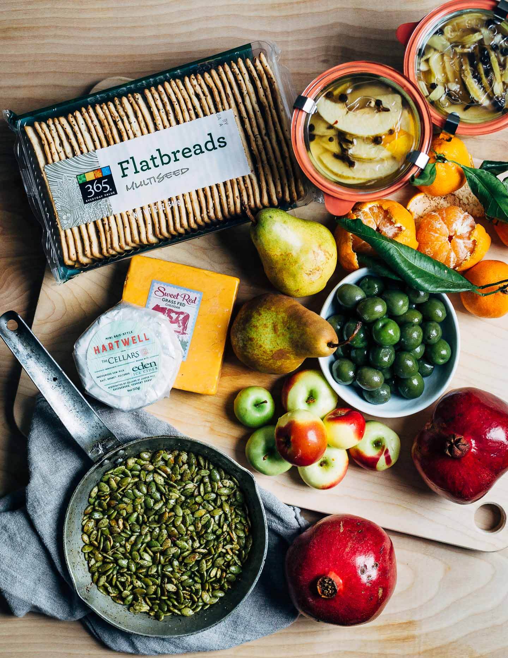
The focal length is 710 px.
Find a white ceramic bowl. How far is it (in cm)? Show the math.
Location: (395, 400)
Endpoints: (321, 316), (445, 388)
Span in pixels = √((445 - 321)² + (388 - 316)²) = 143 px
Real span ≈ 11.2 cm
Depth = focal length · real span / span in pixels = 710 · 11.2 / 143 = 55.6 cm
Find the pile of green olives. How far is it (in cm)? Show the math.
Location: (387, 338)
Endpoints: (378, 276), (396, 392)
Span in pixels = √((396 - 378)² + (392 - 276)²) = 117 px
Real span ≈ 9.0 cm
Depth = focal length · real span / span in pixels = 710 · 9.0 / 117 = 54.6 cm
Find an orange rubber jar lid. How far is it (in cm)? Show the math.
Location: (375, 119)
Endpoints: (325, 204), (397, 72)
Span in pixels = √((397 - 325)² + (204 - 72)²) = 150 px
Real span ≈ 11.1 cm
Depth = focal length · real span / span in pixels = 710 · 11.1 / 150 = 52.5 cm
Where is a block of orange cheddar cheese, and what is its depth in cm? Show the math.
Location: (188, 314)
Endpoints: (158, 258), (218, 383)
Span in pixels = √((218 - 158)² + (383 - 258)²) = 139 px
Real span ≈ 11.1 cm
Depth = focal length · real span / span in pixels = 710 · 11.1 / 139 = 56.7 cm
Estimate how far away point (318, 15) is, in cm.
58.8
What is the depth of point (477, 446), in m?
0.537
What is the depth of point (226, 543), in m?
0.563
